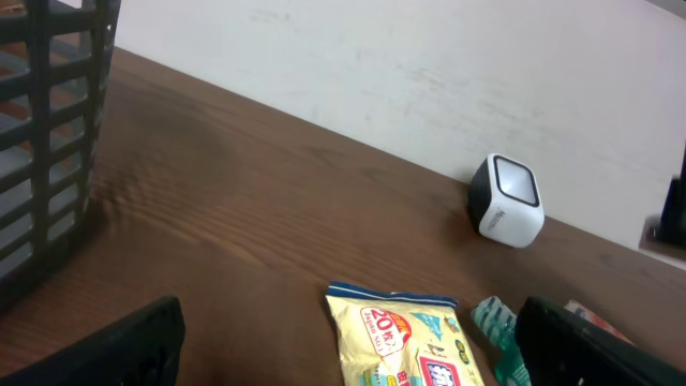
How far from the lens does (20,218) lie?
0.600ft

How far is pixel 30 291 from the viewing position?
225 mm

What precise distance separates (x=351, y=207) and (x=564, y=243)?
39.7 centimetres

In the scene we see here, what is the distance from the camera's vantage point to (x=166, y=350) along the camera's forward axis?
0.293 feet

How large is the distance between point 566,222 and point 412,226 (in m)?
0.395

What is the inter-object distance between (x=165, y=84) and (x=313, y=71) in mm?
226

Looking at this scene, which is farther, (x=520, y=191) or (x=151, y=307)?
(x=520, y=191)

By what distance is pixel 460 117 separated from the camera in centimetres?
58.2

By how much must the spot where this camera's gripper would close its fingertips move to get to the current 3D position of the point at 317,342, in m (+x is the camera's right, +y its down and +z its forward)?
(-0.021, 0.084, 0.178)

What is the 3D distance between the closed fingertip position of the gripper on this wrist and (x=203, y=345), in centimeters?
18.8

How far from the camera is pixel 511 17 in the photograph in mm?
505

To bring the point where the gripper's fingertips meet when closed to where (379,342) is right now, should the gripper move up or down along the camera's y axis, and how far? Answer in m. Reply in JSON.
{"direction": "down", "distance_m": 0.077}

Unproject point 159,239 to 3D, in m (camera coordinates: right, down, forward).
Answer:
(-0.159, 0.039, 0.296)

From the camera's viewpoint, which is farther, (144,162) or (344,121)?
(344,121)

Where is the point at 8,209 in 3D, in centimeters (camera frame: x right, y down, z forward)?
(-16.1, 0.8, 16.5)

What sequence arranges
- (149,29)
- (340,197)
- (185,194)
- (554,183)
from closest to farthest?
(185,194)
(340,197)
(149,29)
(554,183)

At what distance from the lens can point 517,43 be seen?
52.1cm

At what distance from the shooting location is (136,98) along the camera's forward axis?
460 millimetres

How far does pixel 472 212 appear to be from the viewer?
1.762 feet

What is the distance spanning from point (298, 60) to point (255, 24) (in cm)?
8.3

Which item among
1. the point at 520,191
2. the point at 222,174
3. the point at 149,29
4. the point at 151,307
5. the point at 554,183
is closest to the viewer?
the point at 151,307

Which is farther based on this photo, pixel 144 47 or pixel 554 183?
pixel 554 183

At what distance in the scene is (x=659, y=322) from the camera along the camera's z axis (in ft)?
1.610

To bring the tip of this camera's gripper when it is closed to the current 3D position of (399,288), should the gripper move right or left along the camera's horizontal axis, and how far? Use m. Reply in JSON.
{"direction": "right", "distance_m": 0.056}

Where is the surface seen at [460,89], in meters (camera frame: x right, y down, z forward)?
(0.186, -0.168, 0.560)

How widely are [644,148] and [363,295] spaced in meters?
0.587

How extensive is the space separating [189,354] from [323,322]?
0.344 feet
